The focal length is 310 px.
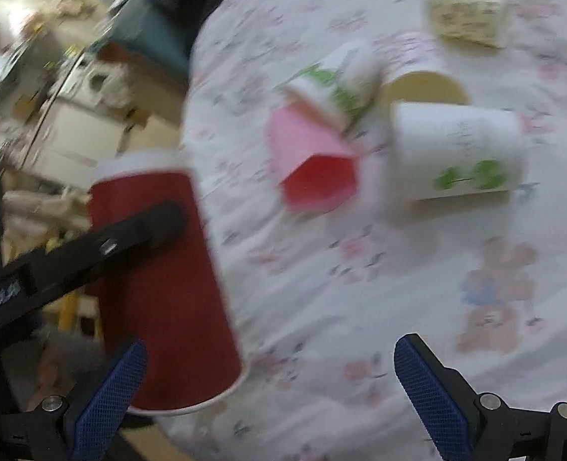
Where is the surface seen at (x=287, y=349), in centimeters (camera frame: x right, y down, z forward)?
(0.4, 9.8, 24.1)

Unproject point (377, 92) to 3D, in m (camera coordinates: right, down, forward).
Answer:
(0.087, -0.127, 0.256)

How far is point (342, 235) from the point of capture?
252 mm

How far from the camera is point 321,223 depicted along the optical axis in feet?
0.877

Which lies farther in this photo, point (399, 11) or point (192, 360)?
point (399, 11)

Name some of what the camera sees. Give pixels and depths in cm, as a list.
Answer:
- flowered bedspread (434, 292): 18.7 cm

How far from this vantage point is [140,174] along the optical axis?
130 millimetres

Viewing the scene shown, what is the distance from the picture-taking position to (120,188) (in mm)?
126

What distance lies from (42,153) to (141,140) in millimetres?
829

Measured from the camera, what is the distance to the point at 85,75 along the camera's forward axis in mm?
2134

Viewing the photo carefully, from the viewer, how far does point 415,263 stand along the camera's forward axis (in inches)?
8.03

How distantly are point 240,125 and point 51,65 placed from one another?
10.319 ft

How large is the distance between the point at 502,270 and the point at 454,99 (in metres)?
0.116

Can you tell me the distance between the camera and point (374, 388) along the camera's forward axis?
18.7 cm

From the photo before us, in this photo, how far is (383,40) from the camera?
28.6 centimetres

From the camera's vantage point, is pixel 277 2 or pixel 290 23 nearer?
pixel 290 23

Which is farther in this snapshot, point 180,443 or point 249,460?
point 180,443

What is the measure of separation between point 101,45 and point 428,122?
22.81 inches
